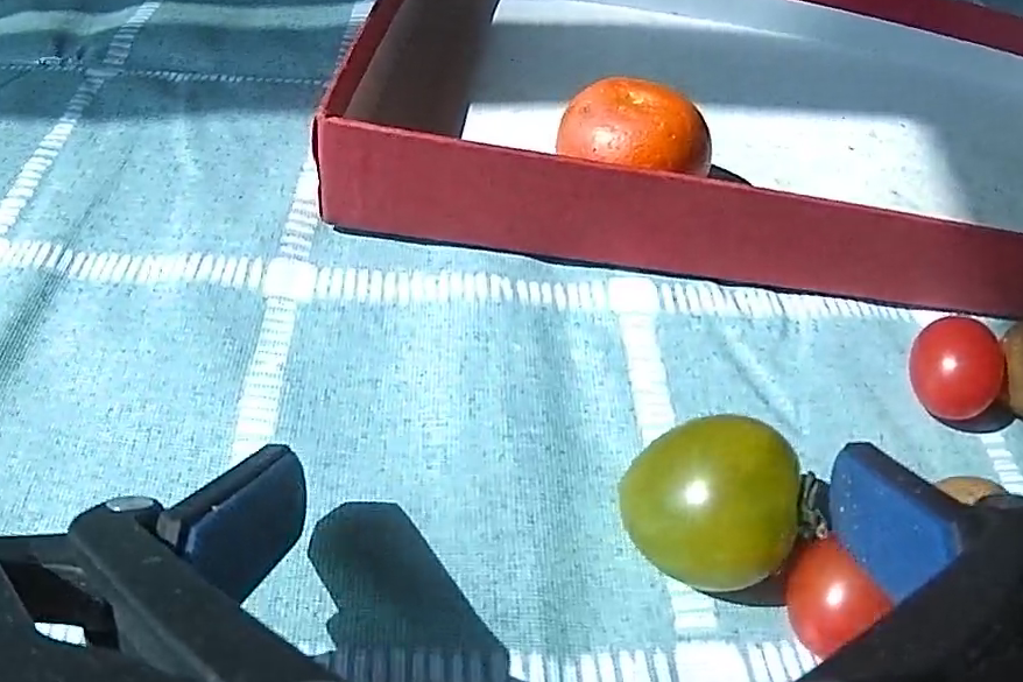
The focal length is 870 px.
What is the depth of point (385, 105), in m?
0.282
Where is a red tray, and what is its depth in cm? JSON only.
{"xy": [782, 225], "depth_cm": 22.2}
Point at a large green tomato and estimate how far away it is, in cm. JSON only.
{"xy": [710, 498], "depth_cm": 15.0}
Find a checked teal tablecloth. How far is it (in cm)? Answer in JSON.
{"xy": [13, 225], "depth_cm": 21.1}
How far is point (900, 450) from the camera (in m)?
0.198
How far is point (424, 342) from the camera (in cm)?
20.5
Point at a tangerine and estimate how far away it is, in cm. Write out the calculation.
Pixel: (634, 122)
Edge pixels: (562, 116), (709, 132)
Apparent size = sqrt((709 - 562)^2 + (132 - 116)^2) = 148 px
Real size ≈ 4.1 cm
Depth = focal length * real size / apparent size = 870 * 4.1 / 148 = 24.1 cm
